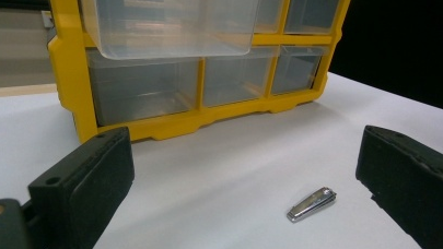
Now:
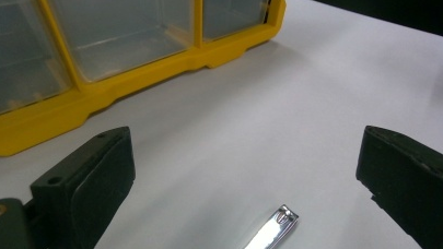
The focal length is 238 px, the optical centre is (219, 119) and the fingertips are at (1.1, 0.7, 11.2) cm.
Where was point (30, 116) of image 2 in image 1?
[171, 120]
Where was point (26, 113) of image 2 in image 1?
[168, 118]
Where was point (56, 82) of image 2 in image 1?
[183, 105]
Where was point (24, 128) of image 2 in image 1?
[167, 126]
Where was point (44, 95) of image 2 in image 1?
[178, 110]
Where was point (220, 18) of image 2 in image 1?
[279, 81]
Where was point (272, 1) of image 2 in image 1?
[318, 75]
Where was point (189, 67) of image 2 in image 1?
[259, 109]
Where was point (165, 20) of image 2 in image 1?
[243, 79]
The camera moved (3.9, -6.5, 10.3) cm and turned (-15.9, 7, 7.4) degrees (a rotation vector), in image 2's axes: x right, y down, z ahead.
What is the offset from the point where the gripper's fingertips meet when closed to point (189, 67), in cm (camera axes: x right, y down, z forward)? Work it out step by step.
Same point in image 1: (259, 109)
Lens distortion: small
With the camera's turn undone = (259, 109) rotated by (15.9, -7, -7.4) degrees = (225, 37)
Parallax in x = 225 - 189 = 36 px
Pixels from centre = 225 - 219 = 6 px
Depth = (focal length · move right - pixels from centre · move ahead) / parallax = (238 · 3.9 - 6 · 10.3) / 36 = (928.2 - 61.8) / 36 = 866.4 / 36 = 24.1 cm
Right of the camera = (x - centre x) · depth / focal length = (189 - 219) · 24.1 / 238 = -3.0 cm
Down from the camera = (y - centre y) · depth / focal length = (67 - 119) · 24.1 / 238 = -5.3 cm
Offset = (right, down, depth) - fingertips = (-3.0, -5.3, 24.1) - (1.1, 0.7, 11.2) = (-4.1, -6.0, 12.9) cm
Between the fingers? no
